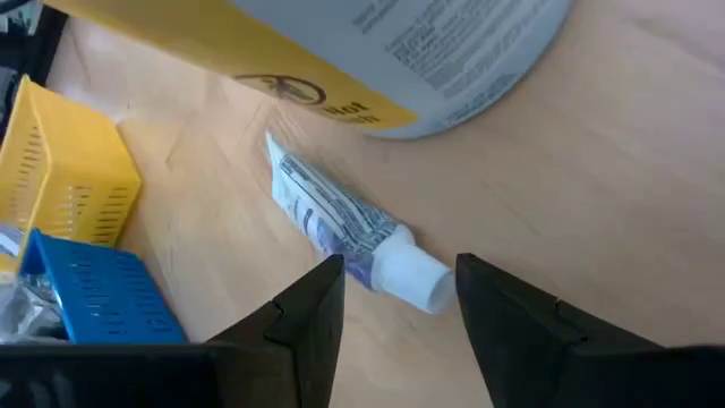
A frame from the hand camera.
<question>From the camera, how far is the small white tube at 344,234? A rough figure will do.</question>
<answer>Approximately 139 mm.</answer>
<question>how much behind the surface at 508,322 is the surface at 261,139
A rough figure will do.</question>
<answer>Approximately 119 mm.</answer>
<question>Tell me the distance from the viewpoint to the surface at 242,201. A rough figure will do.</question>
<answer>Approximately 199 mm.</answer>
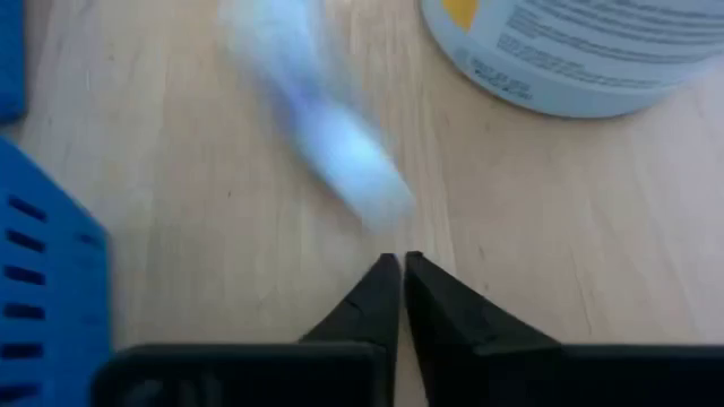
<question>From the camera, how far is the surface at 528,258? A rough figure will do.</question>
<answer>Approximately 101 mm.</answer>
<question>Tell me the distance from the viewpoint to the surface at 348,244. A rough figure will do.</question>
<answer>Approximately 102 mm.</answer>
